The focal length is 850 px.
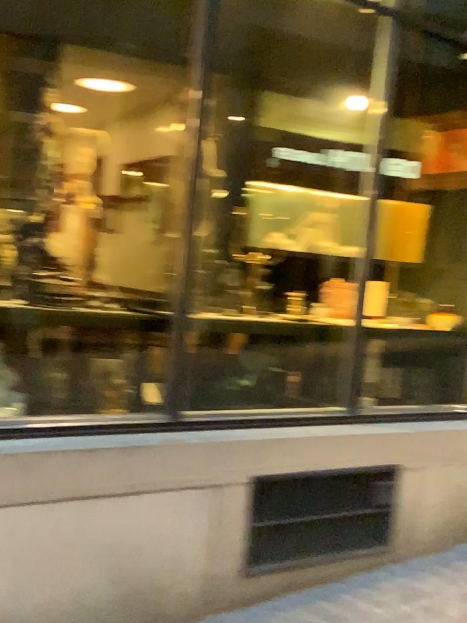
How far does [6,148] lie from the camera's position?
9.13 feet

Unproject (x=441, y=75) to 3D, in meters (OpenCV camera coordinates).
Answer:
(0.96, -1.09, 4.02)

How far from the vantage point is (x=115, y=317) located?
258 centimetres

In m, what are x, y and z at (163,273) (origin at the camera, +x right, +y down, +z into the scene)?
(-0.21, -0.11, 2.54)

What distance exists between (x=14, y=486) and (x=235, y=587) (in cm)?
85

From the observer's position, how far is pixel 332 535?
288 cm

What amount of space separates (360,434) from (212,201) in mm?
953

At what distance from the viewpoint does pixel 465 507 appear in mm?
3262

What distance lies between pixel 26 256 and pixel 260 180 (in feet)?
3.12

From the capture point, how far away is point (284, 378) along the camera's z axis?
123 inches

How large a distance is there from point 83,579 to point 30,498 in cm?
30

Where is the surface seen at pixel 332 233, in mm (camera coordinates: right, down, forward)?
(386, -305, 3350)

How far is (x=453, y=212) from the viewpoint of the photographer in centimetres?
395

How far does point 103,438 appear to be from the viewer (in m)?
2.38

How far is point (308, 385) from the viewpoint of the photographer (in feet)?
10.4

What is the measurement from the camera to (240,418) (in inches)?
110
